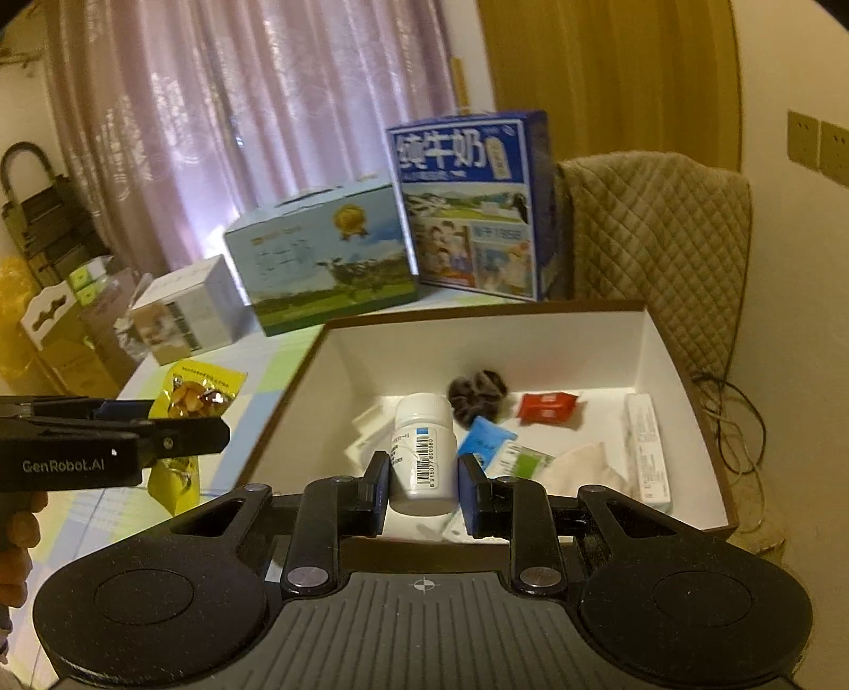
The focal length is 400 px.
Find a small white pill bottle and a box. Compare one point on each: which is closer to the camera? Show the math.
Small white pill bottle: pixel (423, 485), depth ≈ 12.4 cm
Box: pixel (476, 178), depth ≈ 50.3 cm
Comparison: 12.4 < 50.3
Closer to the camera: small white pill bottle
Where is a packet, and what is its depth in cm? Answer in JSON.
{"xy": [196, 389], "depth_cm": 20.0}
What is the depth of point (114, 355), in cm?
106.1
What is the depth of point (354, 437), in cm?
45.5
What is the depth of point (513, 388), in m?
0.443
